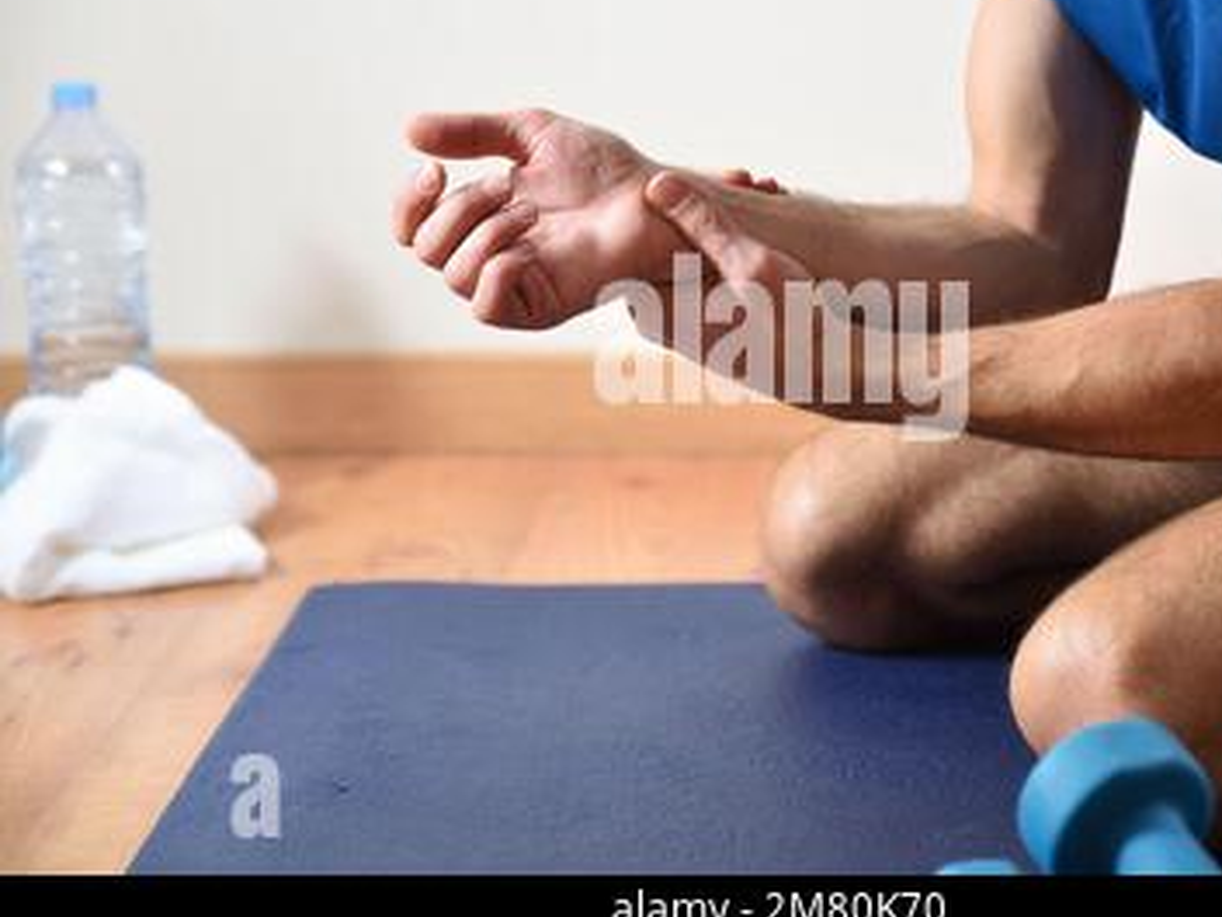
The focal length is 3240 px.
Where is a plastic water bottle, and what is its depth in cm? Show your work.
Position in the image: (81, 248)
Edge pixels: (78, 85), (85, 383)
Apparent span = sqrt((85 - 78)^2 + (383 - 85)^2) = 298 px
Real span ≈ 22.0 cm
Distance = focal length * real span / apparent span = 3240 * 22.0 / 298 = 239.2 cm
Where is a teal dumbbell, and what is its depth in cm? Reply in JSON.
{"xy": [1133, 814], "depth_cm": 131.4}
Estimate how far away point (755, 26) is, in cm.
227.3
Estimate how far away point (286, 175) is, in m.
2.290
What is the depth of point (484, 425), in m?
2.356
